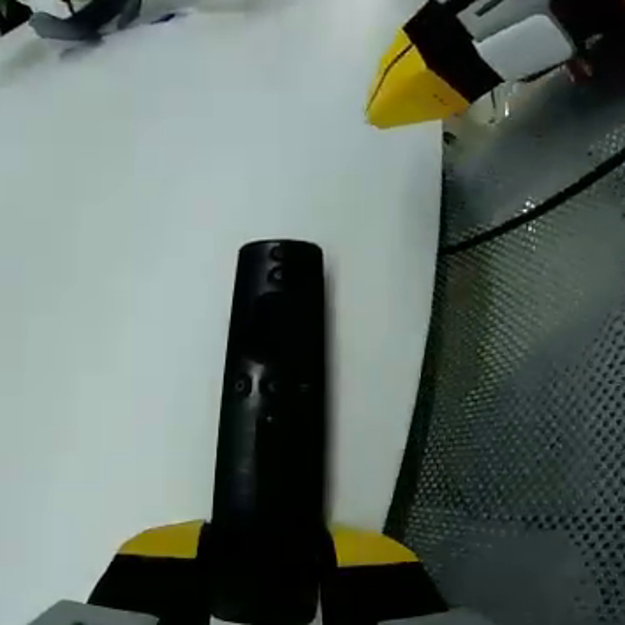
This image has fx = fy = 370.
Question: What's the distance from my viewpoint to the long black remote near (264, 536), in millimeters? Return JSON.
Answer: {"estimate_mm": 101}

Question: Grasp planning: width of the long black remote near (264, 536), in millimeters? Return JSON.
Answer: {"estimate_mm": 34}

